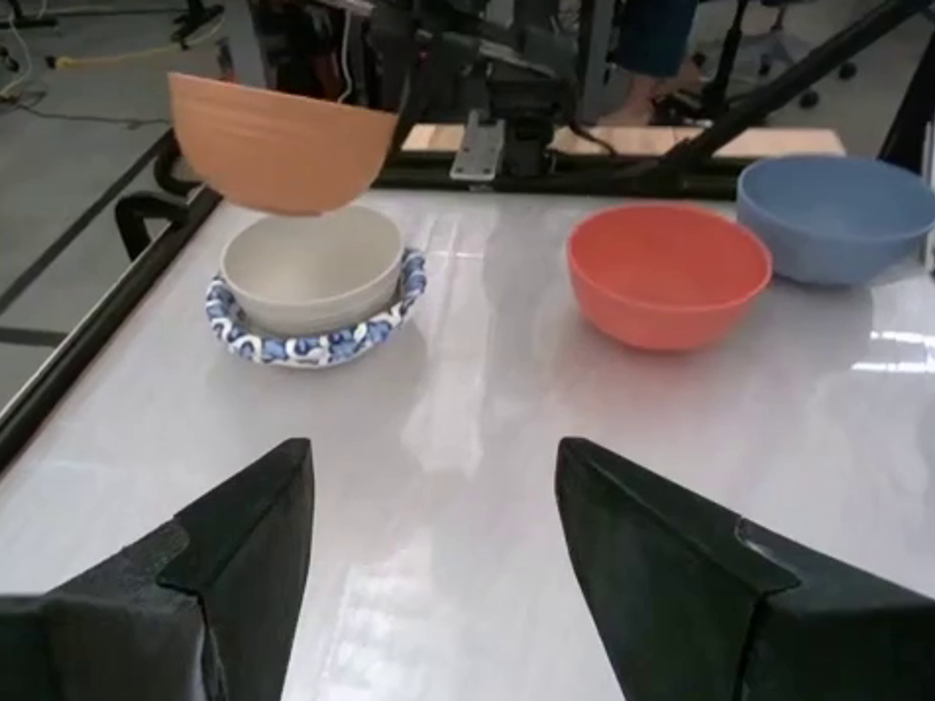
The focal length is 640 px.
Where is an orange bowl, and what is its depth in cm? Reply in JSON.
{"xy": [668, 264], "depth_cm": 60.3}
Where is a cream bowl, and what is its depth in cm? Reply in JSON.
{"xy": [311, 266], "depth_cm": 63.6}
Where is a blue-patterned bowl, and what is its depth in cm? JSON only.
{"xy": [323, 350], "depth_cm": 52.8}
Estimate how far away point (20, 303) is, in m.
2.371
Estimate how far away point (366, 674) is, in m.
0.370
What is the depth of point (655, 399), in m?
0.526
